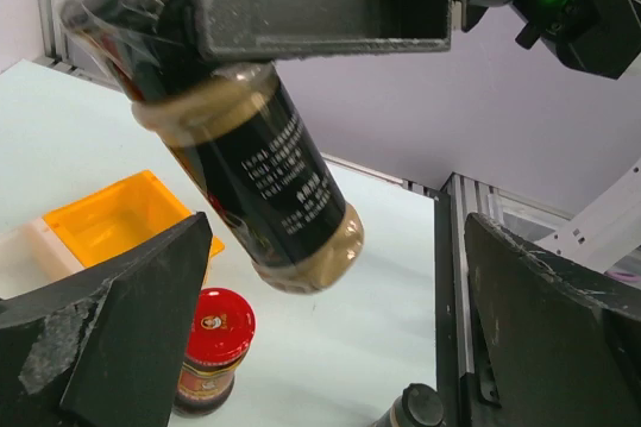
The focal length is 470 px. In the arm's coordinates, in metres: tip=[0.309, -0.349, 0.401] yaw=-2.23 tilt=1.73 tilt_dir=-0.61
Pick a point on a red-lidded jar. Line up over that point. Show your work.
Red-lidded jar: pixel (221, 336)
Where the gripper would land: (334, 225)
Offset right in the image ≈ -0.025 m
Offset up in the image ≈ 0.092 m, after correcting for the viewing angle (in raw pixels, the point is below the landing spot)
Image right, in the arm's axes = (cos(yaw), sin(yaw)) = (cos(-2.23), sin(-2.23)) = (-0.612, -0.790)
Image up, in the arm's axes = (-sin(yaw), cos(yaw)) = (0.790, -0.612)
Move = offset right × image right + offset up × image up = -0.025 × (-0.612, -0.790) + 0.092 × (0.790, -0.612) = (0.088, -0.037) m
New position = tip + move = (0.309, -0.349) + (0.088, -0.037) = (0.397, -0.386) m
Length of the move = √(0.088² + (-0.037)²) = 0.095 m
Lined up to begin with (within 0.02 m)? 0.095 ≥ 0.02, so no
